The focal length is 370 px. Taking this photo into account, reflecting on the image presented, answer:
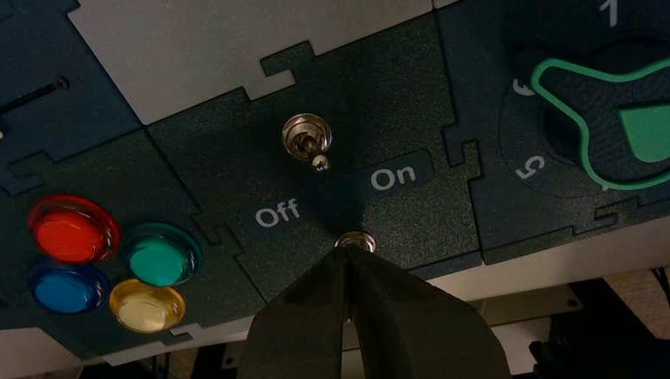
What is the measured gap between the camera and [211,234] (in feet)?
0.489

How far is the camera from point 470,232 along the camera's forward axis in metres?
0.156

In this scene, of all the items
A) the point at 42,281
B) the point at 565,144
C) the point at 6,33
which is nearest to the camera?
the point at 6,33

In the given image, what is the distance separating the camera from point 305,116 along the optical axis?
12.3 centimetres

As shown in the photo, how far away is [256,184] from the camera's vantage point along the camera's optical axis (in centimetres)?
13.7

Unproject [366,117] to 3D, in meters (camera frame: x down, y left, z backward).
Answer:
(-0.024, -0.011, -0.126)

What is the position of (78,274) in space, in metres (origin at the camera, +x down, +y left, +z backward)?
(0.036, 0.108, -0.151)

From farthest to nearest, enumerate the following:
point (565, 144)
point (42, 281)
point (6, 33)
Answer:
point (42, 281) > point (565, 144) > point (6, 33)

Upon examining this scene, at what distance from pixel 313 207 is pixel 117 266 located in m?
0.090

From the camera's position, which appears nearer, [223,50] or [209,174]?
[223,50]

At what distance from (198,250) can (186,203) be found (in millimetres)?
23

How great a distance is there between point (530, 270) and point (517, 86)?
21.4cm

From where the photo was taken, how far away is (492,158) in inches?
5.39

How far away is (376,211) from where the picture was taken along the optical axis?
0.484ft

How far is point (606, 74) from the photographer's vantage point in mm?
102

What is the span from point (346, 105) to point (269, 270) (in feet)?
0.266

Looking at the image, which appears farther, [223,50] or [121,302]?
[121,302]

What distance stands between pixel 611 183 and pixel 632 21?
49mm

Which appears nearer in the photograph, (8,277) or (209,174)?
(209,174)

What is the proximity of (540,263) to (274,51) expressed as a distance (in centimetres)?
26.6

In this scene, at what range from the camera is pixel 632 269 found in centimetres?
29.5

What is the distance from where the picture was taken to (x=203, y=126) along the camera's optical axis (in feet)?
0.406

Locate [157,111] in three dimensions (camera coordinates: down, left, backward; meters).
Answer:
(-0.026, 0.058, -0.120)
